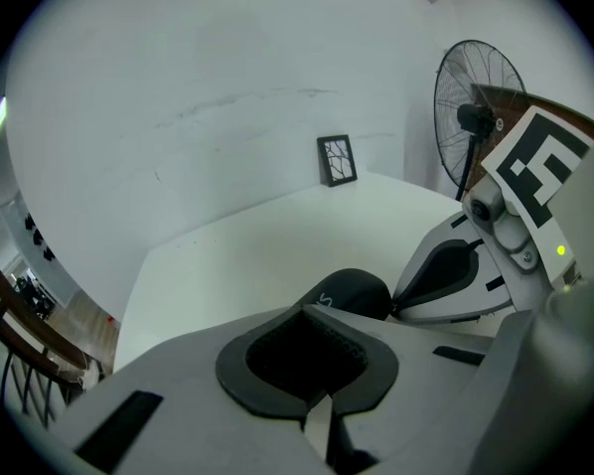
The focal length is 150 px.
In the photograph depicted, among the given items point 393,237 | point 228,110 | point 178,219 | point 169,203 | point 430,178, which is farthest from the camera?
point 430,178

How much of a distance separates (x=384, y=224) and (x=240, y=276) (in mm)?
281

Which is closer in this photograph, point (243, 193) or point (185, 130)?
point (185, 130)

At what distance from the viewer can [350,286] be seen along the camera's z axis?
0.128 meters

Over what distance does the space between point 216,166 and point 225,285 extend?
0.285m

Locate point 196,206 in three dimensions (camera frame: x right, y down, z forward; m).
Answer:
(-0.262, -0.080, 0.343)

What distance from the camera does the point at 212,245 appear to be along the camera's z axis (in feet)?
0.976

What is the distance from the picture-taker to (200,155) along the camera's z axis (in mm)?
292

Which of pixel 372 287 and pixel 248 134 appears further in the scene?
pixel 248 134

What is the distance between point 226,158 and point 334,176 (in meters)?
0.311

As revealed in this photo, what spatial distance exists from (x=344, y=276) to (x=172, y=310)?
25.4cm

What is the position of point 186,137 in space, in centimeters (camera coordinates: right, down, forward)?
(-25.4, -22.6, 25.7)

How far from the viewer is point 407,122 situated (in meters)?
0.507

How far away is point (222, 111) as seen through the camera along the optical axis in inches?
10.35

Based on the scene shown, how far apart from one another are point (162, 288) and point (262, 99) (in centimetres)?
47.0

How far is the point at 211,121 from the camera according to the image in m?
0.264

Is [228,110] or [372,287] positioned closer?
[372,287]

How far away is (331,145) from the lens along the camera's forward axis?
410 millimetres

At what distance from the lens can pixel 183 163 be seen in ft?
0.924

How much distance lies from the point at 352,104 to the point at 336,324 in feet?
1.948

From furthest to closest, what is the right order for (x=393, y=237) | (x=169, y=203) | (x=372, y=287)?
(x=169, y=203), (x=393, y=237), (x=372, y=287)

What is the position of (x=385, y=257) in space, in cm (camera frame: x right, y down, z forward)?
(13.7, 3.2, 21.1)

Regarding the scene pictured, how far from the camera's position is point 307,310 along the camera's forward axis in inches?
3.93
